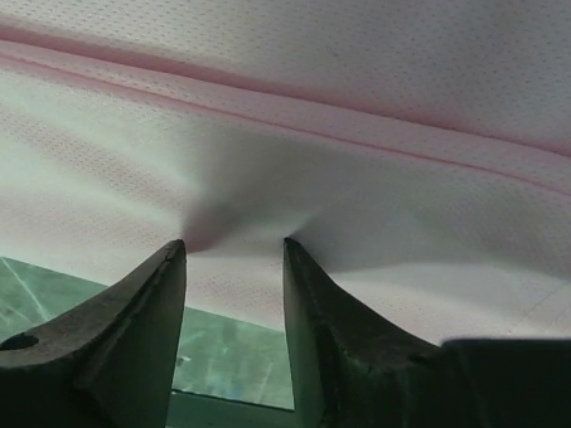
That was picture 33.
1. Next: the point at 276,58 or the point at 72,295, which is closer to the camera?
The point at 276,58, it seems.
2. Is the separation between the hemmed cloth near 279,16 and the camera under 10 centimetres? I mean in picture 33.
Yes
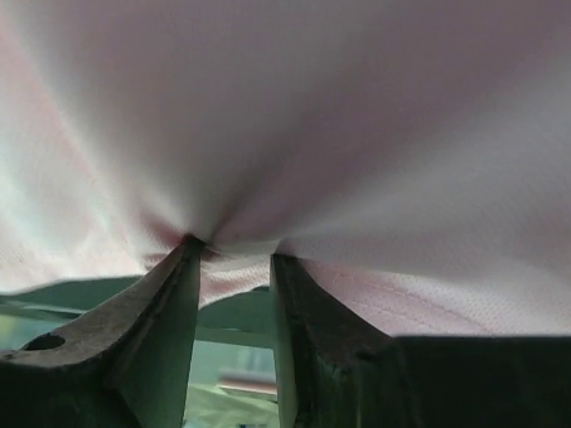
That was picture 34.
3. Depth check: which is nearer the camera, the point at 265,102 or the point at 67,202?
The point at 265,102 is closer to the camera.
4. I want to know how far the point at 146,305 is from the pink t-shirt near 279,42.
About 5.8 centimetres apart.
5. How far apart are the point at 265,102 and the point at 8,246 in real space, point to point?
12.1 centimetres
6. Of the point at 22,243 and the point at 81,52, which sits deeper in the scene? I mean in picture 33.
Looks like the point at 22,243.
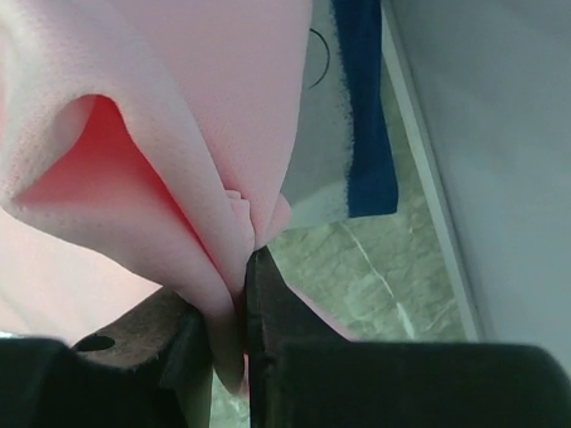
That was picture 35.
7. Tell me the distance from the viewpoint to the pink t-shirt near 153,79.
It's roughly 10.1 centimetres from the lens.
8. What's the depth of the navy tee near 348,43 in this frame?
Looks like 25.2 centimetres.
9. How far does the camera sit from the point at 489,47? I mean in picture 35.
24.7 centimetres from the camera.
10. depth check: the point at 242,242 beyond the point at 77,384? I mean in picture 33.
Yes
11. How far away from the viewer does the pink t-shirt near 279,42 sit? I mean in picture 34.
The pink t-shirt near 279,42 sits about 9.9 centimetres away.
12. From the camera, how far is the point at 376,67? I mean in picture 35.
Close to 26.2 centimetres.
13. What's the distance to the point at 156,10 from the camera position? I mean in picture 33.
Close to 8.9 centimetres.
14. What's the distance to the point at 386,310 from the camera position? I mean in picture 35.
Roughly 34.8 centimetres.
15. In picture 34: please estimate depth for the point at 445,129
11.5 centimetres or so.
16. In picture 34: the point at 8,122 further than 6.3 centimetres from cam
Yes
